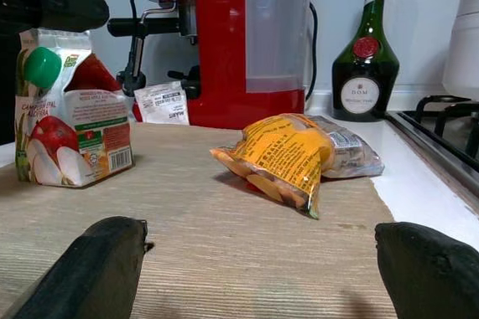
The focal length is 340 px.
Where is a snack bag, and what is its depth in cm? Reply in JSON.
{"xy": [71, 112], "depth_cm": 24.0}
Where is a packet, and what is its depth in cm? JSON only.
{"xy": [283, 154], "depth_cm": 23.0}
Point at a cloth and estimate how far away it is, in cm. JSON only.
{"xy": [263, 303], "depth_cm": 14.0}
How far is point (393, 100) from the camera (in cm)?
61.4
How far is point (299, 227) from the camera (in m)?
0.194
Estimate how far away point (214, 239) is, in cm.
18.1
